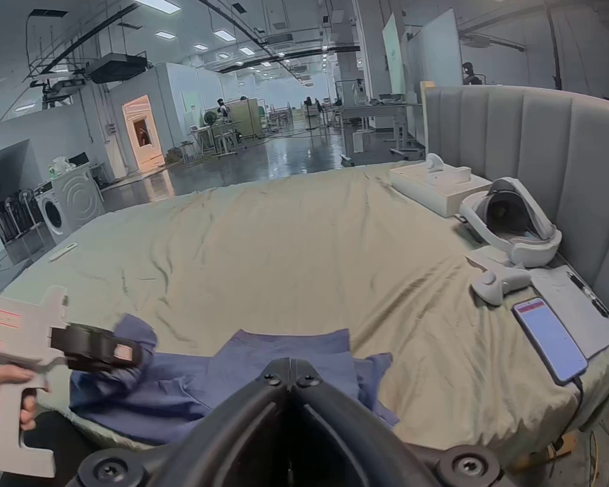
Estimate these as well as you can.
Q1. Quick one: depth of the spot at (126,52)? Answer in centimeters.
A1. 481.6 centimeters.

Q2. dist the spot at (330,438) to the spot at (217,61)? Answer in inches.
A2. 320.1 inches.

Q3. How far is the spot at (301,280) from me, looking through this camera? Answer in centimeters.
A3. 49.0 centimeters.

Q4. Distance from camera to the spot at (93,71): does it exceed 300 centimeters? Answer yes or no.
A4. Yes.

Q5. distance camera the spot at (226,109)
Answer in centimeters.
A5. 613.3 centimeters.

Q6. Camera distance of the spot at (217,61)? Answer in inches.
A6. 231.3 inches.

